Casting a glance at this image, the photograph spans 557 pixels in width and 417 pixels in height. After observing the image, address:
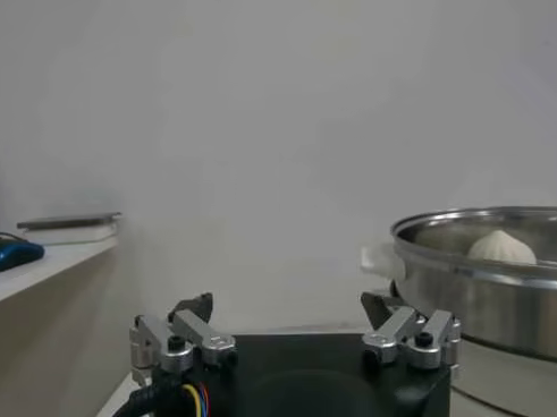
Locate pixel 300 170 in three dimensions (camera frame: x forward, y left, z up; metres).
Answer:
(0.665, -0.037, 0.067)

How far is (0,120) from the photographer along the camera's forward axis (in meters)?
0.672

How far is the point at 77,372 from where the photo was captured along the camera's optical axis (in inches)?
28.65

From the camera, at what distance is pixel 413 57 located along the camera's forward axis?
2.092 feet

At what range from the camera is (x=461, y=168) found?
65.6cm

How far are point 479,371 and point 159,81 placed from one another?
2.048 ft

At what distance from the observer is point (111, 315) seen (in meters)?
0.710

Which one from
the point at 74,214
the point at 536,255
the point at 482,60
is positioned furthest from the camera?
the point at 74,214

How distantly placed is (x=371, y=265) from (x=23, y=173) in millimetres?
653

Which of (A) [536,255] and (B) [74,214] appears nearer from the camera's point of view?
(A) [536,255]

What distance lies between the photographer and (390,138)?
65.4cm

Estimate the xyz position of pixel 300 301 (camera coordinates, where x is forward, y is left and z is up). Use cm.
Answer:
(69.5, -3.9, -17.4)

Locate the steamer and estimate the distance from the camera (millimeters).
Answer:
(515, 283), 281 millimeters

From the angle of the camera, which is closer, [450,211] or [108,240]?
[450,211]

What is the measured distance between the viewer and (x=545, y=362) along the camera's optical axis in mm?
276

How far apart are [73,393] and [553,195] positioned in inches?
38.52

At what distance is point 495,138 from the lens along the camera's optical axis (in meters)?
0.648

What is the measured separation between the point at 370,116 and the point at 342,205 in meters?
0.161
